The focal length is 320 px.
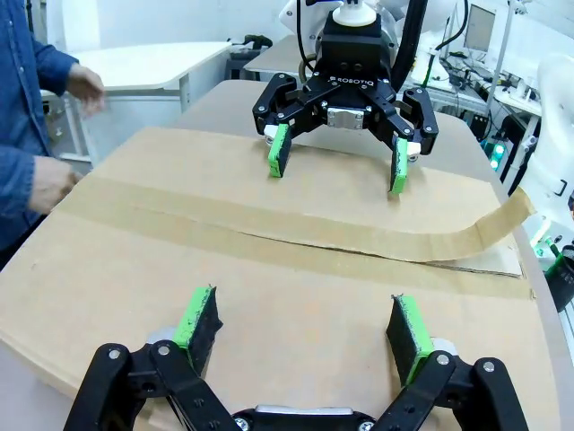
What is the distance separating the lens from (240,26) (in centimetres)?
176.0

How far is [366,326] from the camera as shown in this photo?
5.85 inches

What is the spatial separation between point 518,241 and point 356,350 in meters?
0.290

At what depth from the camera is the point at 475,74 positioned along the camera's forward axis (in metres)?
1.143

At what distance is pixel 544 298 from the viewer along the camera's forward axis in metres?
0.247

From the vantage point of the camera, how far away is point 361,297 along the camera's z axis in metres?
0.162

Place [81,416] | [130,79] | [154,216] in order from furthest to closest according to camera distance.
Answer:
[130,79] > [154,216] > [81,416]

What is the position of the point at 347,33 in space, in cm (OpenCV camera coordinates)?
(3.9, -14.5, 20.4)

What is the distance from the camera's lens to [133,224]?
7.33 inches

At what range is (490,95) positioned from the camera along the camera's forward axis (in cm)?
99.3

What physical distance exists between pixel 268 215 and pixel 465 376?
144mm

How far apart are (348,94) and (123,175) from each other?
0.181m

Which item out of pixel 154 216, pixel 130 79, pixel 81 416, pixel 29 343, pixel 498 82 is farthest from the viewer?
pixel 498 82

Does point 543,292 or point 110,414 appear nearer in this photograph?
point 110,414

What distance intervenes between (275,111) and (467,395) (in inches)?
8.51

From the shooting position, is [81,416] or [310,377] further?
[310,377]

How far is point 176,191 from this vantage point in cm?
21.2

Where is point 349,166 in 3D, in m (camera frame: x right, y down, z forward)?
(0.043, -0.051, 0.244)

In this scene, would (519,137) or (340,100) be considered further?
(519,137)

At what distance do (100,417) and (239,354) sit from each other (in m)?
0.075

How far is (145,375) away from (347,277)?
114mm

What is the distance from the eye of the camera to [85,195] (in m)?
0.201

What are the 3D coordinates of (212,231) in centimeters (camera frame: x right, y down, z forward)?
(-4.8, -0.1, 18.8)
